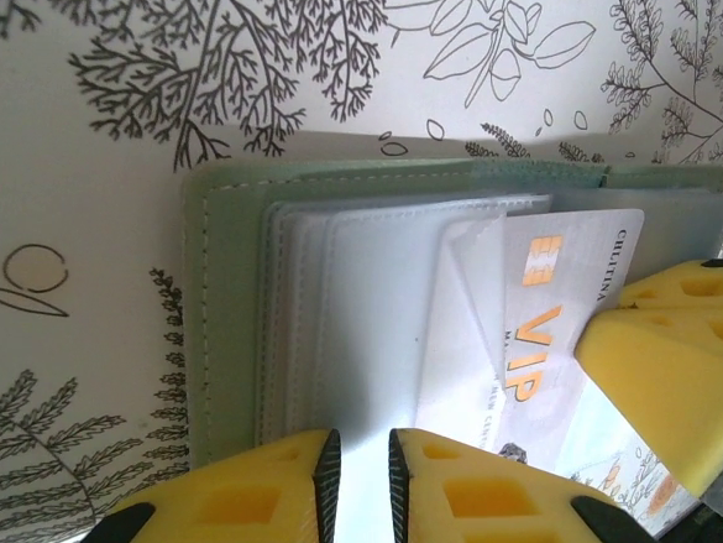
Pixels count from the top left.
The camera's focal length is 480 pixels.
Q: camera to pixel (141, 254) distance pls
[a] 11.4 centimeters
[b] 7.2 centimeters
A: [b] 7.2 centimeters
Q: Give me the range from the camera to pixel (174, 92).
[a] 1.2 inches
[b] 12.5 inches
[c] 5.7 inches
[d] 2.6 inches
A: [d] 2.6 inches
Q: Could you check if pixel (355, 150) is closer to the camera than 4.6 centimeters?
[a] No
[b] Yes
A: [a] No
